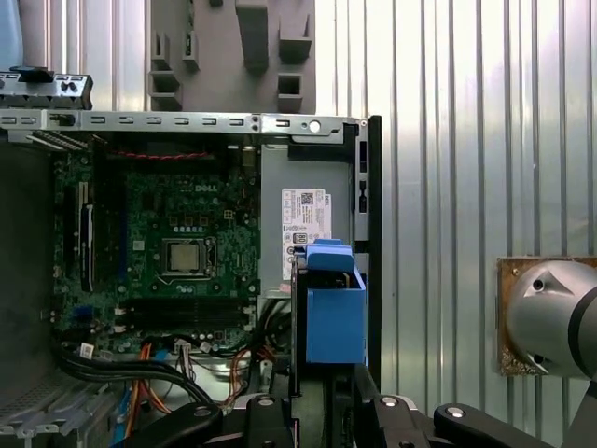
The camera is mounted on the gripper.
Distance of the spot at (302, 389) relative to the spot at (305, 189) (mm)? 210 mm
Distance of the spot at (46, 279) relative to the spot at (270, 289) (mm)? 294 mm
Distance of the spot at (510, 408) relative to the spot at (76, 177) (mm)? 636 mm
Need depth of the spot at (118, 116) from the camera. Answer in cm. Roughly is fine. 29 cm
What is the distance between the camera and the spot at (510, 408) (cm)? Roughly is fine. 50 cm
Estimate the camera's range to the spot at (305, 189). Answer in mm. 319 mm
